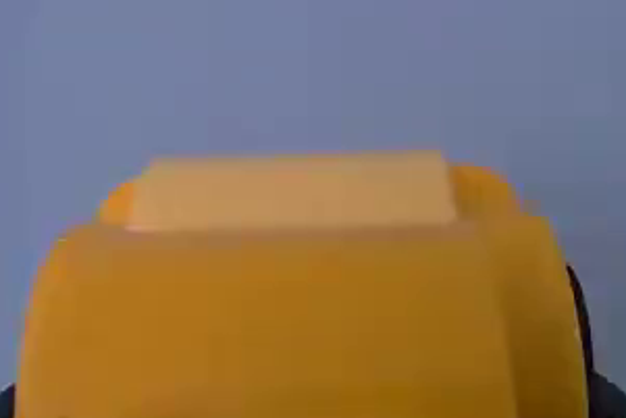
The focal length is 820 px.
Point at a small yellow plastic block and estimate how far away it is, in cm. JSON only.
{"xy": [300, 385], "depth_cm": 6.7}
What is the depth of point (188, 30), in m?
0.20
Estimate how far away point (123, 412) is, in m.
0.07
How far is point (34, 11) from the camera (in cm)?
20.0
